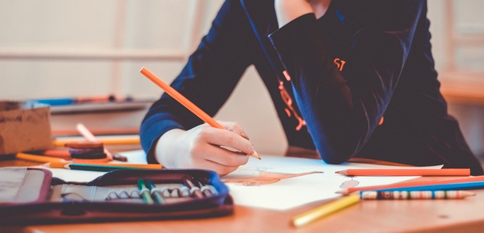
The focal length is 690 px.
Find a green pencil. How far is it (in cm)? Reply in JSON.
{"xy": [94, 167], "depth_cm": 91.3}
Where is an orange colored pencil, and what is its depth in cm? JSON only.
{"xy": [406, 172], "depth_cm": 83.5}
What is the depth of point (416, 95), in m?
1.090
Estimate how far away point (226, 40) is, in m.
1.182
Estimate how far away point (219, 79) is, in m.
1.196
